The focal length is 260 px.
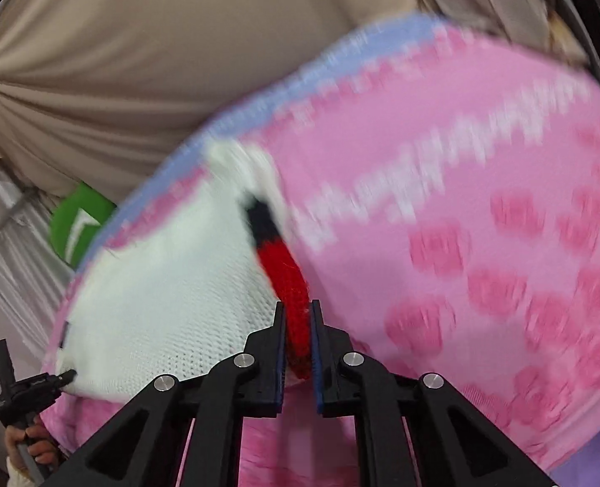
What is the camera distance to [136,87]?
1.660 feet

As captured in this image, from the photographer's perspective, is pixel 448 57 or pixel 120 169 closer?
pixel 448 57

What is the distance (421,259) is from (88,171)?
40.91 inches

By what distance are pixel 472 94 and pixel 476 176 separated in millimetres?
141

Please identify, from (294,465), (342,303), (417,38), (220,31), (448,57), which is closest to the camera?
(294,465)

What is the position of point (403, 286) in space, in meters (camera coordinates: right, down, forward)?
(0.056, 0.023, 0.132)

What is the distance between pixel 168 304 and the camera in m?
0.198

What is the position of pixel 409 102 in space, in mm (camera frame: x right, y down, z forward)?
(124, -160, 244)

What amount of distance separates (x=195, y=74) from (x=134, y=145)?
32.4cm

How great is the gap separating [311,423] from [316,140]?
0.909 ft

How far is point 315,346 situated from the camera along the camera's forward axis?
90 mm

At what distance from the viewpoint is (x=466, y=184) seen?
0.481 feet

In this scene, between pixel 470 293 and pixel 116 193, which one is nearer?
pixel 470 293

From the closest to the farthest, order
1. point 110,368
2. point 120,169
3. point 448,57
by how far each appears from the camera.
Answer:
point 110,368 < point 448,57 < point 120,169

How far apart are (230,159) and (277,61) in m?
0.482

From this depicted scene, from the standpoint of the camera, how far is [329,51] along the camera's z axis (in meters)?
0.533

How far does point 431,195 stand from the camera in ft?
0.515

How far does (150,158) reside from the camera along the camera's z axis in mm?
729

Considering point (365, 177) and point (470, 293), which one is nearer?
point (470, 293)

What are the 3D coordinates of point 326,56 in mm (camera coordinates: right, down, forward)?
(63, -439, 492)

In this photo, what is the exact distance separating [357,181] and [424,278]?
0.104m

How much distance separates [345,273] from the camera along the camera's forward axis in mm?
158

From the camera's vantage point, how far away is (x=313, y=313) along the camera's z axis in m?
0.108
